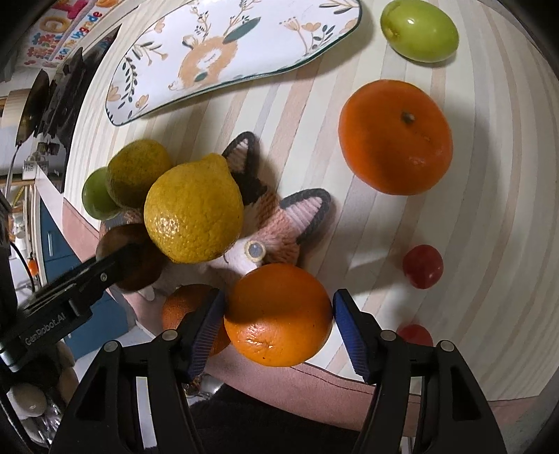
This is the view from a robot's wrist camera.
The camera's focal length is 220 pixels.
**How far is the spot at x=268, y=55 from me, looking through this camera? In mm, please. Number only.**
119

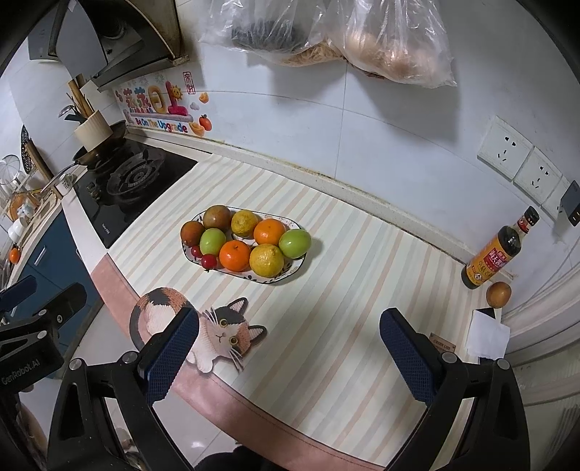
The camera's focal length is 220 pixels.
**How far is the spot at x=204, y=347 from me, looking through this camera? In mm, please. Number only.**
362

